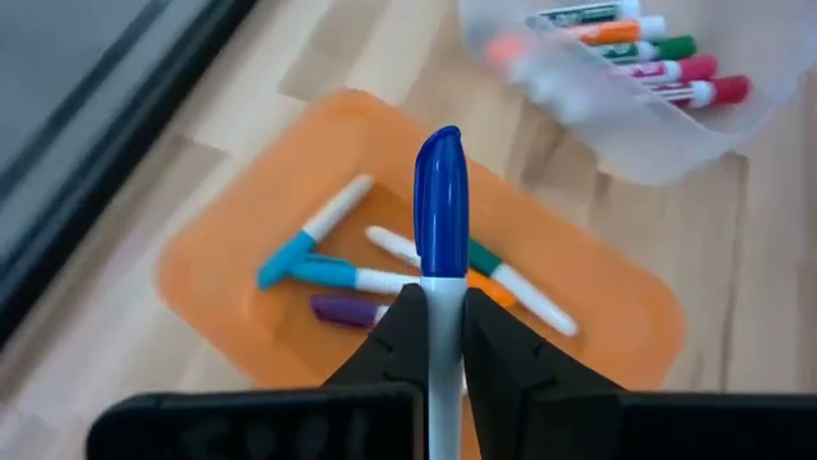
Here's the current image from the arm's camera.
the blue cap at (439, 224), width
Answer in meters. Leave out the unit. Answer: 0.013
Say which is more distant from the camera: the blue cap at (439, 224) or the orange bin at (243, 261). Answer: orange bin
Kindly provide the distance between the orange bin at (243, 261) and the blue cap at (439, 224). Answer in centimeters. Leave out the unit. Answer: 16.8
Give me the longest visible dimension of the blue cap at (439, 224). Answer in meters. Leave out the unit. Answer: 0.036
